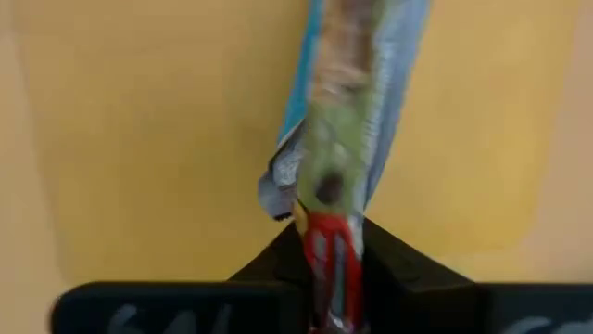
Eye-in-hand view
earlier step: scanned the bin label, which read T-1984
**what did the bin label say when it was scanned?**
it said T-1984

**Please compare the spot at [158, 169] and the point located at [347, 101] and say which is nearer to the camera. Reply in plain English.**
The point located at [347, 101], I think.

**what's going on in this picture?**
a black gripper is holding a blurry, multicolored item that looks like a packet or wrapper above a yellowish surface.

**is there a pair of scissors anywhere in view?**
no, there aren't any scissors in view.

